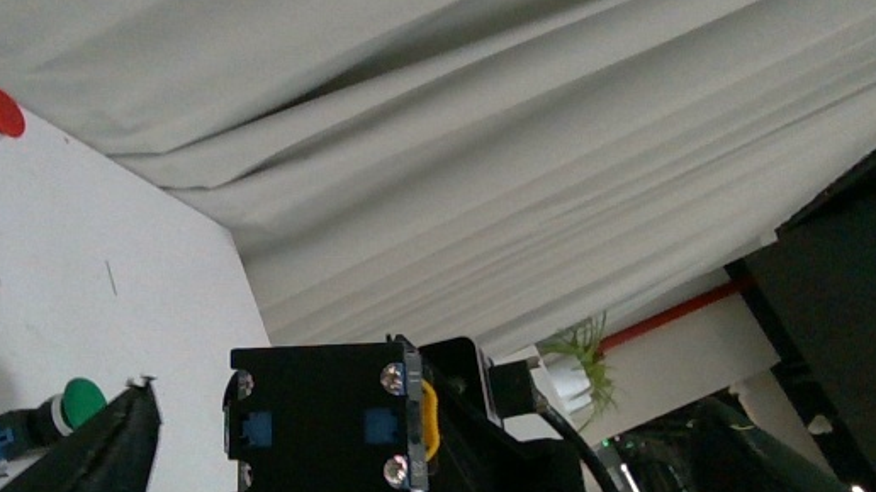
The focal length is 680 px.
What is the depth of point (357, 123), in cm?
86.1
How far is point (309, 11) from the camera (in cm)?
62.5
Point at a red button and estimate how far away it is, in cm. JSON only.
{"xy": [0, 111], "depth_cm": 46.0}
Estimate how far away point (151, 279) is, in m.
0.72
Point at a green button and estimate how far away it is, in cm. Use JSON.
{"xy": [84, 399], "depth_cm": 40.6}
